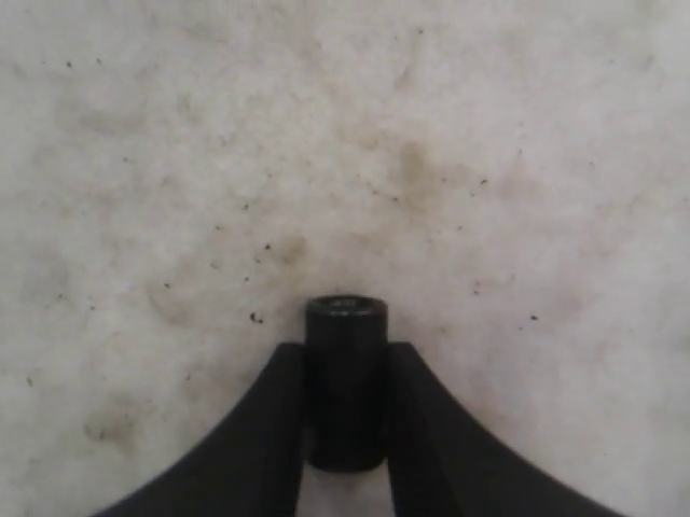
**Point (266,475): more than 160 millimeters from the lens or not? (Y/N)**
N

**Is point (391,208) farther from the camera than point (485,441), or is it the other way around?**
It's point (391,208).

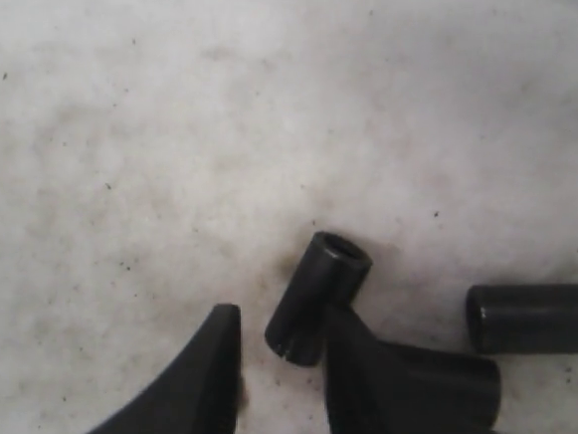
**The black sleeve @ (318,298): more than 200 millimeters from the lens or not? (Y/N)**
N

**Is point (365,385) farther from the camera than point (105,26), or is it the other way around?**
It's point (105,26).

